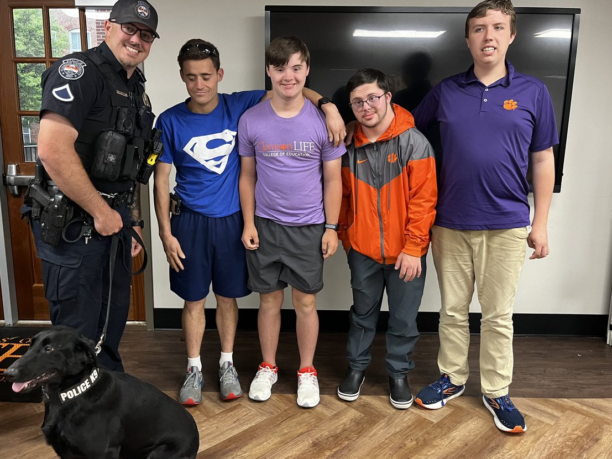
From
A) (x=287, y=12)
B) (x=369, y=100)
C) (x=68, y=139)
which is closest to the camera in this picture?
(x=68, y=139)

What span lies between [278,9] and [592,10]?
1746 mm

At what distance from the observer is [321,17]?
2.71 m

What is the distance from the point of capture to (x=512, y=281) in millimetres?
2150

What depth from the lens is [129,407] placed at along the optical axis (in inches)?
60.0

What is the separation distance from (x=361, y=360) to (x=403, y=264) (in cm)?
56

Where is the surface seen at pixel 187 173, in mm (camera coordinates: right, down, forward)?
(-528, -248, 2250)

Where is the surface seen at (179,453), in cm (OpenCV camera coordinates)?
(-39, 69, 156)

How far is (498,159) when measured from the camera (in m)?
2.07

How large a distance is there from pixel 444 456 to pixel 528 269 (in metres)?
1.52

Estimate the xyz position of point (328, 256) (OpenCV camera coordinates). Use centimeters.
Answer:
(10, 12, 229)

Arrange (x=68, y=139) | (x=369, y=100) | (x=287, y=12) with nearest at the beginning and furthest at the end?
(x=68, y=139), (x=369, y=100), (x=287, y=12)

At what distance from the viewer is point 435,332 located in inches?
126

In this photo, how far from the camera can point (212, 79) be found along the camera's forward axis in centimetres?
214

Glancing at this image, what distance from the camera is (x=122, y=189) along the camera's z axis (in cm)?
197

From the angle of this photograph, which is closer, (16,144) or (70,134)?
(70,134)

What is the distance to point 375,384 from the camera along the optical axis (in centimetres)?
252

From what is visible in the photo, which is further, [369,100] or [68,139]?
[369,100]

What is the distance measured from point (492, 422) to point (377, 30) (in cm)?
203

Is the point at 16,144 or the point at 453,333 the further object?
the point at 16,144

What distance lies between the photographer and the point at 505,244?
2138 mm

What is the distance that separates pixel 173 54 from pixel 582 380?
283 cm

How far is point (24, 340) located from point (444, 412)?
2.09 m
